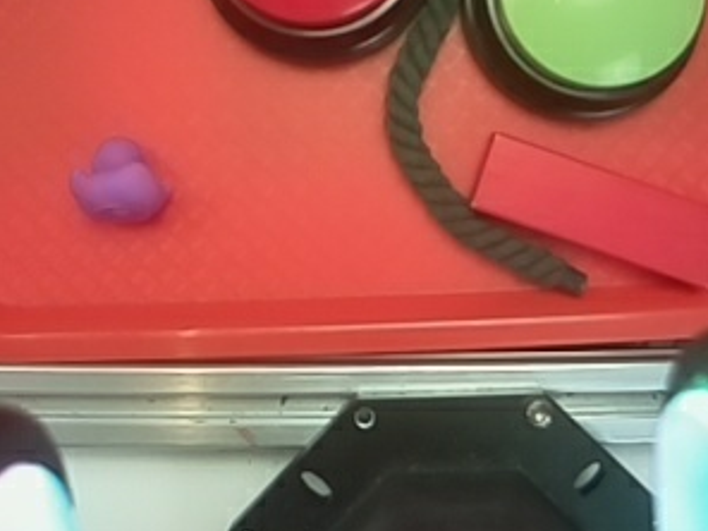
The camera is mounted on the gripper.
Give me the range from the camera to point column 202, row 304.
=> approximately 295 millimeters
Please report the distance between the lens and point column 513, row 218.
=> approximately 281 millimeters
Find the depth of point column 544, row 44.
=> approximately 257 millimeters
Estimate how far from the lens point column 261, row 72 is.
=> approximately 289 millimeters
